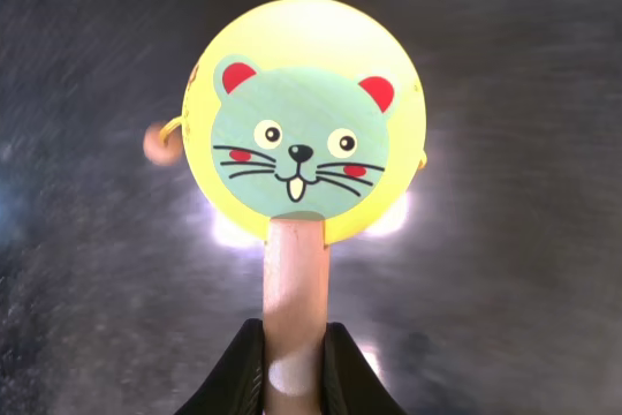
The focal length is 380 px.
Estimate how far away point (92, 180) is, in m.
0.219
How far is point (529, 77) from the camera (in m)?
0.201
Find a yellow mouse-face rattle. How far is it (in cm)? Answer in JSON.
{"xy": [302, 121], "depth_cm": 8.2}
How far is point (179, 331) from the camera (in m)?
0.247
